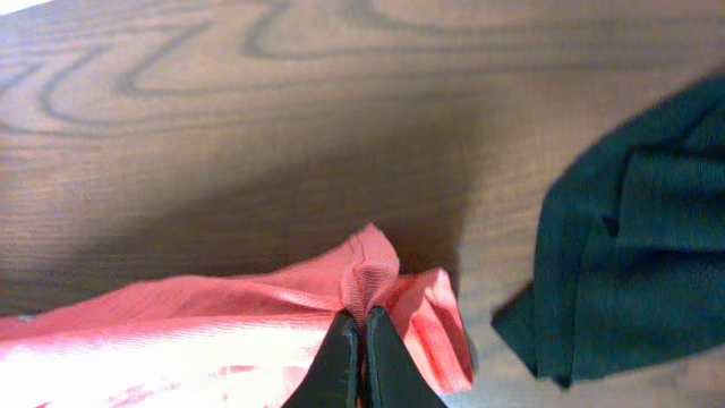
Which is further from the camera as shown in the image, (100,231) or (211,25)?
(100,231)

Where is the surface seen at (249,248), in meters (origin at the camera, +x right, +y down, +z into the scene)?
(-0.089, 0.038, 0.299)

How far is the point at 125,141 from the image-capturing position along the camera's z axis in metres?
0.34

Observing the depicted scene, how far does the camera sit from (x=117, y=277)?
338 millimetres

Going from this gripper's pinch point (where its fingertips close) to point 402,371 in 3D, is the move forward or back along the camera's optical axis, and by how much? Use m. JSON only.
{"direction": "back", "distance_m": 0.032}

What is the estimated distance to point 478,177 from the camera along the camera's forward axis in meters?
0.25

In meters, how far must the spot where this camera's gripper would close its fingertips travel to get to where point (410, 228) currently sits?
0.17

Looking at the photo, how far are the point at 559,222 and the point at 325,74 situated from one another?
0.643 ft

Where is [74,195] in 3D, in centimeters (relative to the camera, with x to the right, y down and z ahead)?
(-27.9, -0.7, 35.6)

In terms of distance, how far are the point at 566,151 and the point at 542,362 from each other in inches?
5.21

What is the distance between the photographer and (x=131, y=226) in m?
0.34

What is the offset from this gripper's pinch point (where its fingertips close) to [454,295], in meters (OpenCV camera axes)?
(0.065, 0.028, 0.155)

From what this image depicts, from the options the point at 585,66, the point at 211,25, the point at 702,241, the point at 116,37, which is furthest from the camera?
the point at 116,37

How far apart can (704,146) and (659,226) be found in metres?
0.06

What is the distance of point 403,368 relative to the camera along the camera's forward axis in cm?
6.3

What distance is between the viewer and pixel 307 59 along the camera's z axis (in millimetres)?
288

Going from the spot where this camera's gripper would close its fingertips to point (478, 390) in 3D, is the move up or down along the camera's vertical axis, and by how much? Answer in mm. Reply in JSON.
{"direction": "down", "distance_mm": 92}

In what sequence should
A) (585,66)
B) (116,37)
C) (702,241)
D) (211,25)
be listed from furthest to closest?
(116,37) > (211,25) > (585,66) > (702,241)

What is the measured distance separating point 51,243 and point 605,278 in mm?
476

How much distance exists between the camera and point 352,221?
0.901 feet

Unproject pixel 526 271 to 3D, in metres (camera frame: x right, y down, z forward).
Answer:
(0.110, 0.045, 0.240)

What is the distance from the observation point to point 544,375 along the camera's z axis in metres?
0.22

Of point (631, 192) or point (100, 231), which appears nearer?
point (631, 192)

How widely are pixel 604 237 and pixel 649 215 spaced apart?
2.7 centimetres

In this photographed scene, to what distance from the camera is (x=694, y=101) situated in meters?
0.21

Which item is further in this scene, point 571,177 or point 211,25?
point 211,25

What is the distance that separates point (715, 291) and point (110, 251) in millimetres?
448
